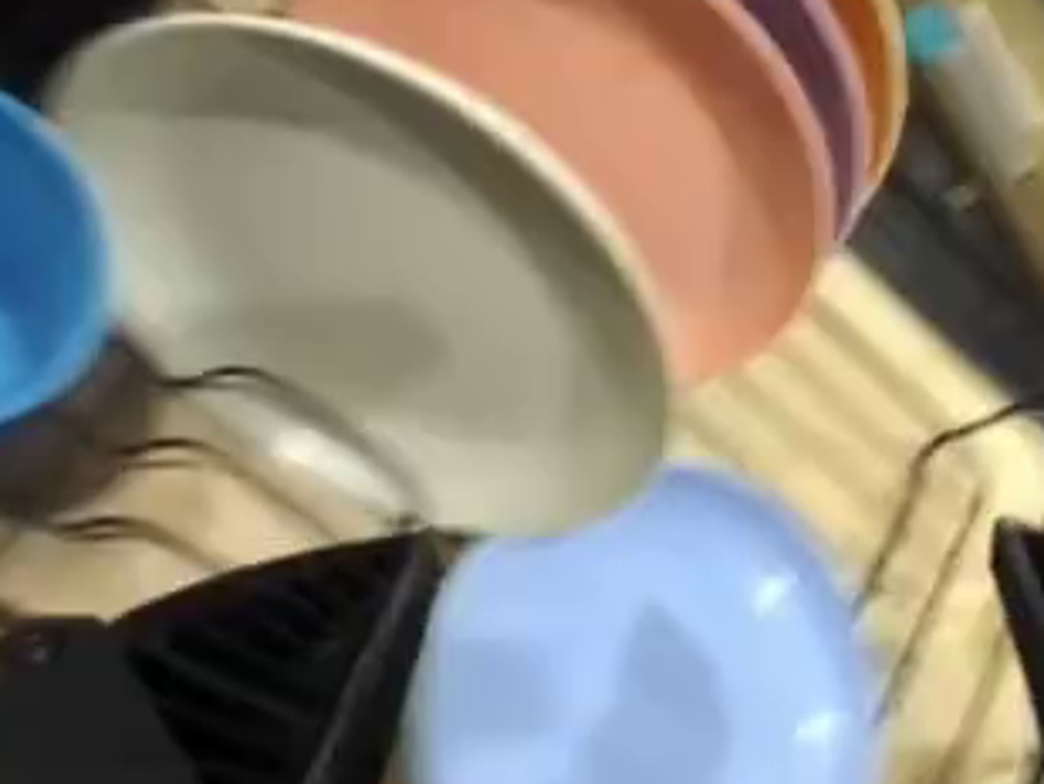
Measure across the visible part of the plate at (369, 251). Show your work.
Actual span: about 17.5 cm
Opposite edges: (58, 88), (661, 450)
Apparent span = sqrt((661 - 58)^2 + (450 - 88)^2) = 703 px
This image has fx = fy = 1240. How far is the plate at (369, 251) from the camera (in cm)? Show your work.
Depth = focal length * actual span / apparent span = 1240 * 17.5 / 703 = 30.9 cm
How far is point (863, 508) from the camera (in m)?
0.533
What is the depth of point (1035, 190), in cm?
195.4
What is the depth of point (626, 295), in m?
0.290
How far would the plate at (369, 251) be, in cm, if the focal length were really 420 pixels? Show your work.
Depth = focal length * actual span / apparent span = 420 * 17.5 / 703 = 10.5 cm
